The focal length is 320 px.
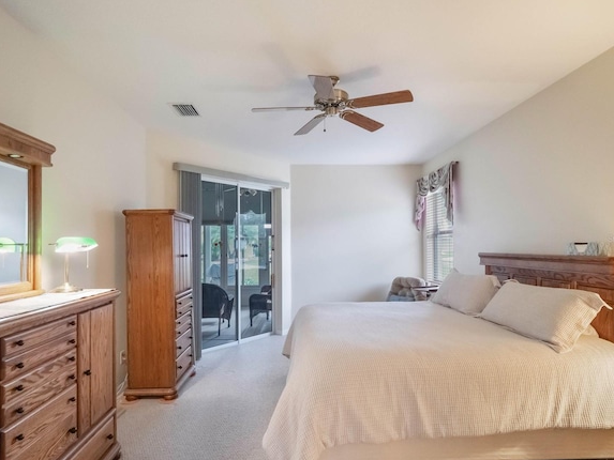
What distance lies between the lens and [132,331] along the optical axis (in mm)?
2883

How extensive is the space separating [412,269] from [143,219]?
404 cm

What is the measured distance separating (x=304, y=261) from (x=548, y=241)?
322 centimetres

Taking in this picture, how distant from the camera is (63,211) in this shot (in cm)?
231

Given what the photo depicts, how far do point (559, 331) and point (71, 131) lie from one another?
11.7ft

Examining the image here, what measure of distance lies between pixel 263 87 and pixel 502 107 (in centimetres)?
227

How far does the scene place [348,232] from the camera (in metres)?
5.24

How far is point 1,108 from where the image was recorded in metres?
1.84

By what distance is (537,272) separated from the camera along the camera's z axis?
2687 millimetres

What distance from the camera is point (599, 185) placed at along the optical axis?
7.47 feet

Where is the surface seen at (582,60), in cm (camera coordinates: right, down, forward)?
(195, -120, 232)

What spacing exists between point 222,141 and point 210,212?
95cm

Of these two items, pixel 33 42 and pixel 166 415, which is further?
pixel 166 415

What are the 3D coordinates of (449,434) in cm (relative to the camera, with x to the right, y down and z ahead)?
(74, 107, 165)

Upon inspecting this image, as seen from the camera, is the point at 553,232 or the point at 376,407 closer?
the point at 376,407

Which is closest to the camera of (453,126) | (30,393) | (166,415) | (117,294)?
(30,393)

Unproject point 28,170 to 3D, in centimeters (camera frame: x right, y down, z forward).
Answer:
(-169, -36, 195)

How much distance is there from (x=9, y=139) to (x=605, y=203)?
12.1 feet

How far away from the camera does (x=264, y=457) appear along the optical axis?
6.74 feet

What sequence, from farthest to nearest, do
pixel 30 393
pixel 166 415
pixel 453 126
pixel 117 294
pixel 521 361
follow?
1. pixel 453 126
2. pixel 166 415
3. pixel 117 294
4. pixel 521 361
5. pixel 30 393

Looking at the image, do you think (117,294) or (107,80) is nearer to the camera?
(117,294)

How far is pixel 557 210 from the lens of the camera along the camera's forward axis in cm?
262

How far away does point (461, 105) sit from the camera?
3036mm
